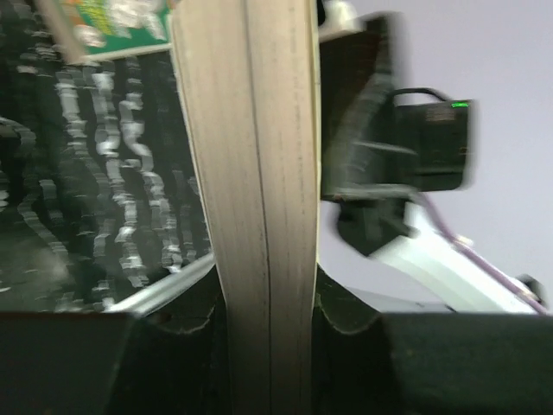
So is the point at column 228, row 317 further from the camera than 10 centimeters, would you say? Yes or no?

No.

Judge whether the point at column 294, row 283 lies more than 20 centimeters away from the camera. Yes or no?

No.

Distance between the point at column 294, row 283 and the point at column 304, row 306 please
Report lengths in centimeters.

Approximately 0.7 centimeters.

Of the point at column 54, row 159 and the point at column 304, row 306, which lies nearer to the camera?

The point at column 304, row 306.

